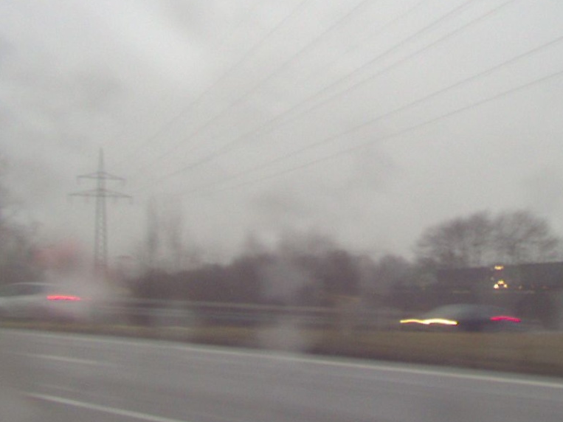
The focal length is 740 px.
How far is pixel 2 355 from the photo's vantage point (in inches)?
546

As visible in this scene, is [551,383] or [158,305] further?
[158,305]

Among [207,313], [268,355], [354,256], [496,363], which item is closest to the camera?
[496,363]

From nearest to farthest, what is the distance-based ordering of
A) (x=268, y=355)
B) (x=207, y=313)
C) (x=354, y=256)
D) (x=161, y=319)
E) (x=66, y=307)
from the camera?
(x=268, y=355)
(x=66, y=307)
(x=161, y=319)
(x=207, y=313)
(x=354, y=256)

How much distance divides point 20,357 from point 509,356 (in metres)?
8.46

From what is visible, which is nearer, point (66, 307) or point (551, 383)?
point (551, 383)

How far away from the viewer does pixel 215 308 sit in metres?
32.2

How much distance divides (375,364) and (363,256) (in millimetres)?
27662

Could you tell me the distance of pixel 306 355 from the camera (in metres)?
12.3

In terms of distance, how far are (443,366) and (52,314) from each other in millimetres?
21844

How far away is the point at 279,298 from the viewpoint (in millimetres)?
37500

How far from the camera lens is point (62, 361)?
12549 mm

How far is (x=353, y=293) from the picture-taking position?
37271 mm

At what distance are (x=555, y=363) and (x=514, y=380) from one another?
118 cm

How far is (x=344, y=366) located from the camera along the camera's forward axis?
11223 mm

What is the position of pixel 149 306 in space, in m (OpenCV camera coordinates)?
(-5.69, 4.08, 32.32)

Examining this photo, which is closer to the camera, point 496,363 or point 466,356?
point 496,363

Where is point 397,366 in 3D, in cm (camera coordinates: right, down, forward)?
(176, 228, 1089)

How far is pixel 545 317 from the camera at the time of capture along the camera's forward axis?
7024 cm

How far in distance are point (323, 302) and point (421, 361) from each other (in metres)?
27.5

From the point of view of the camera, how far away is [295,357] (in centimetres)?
1246

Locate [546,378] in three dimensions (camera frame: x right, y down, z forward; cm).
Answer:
(349, 214, 938)

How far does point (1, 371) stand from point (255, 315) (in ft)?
80.8
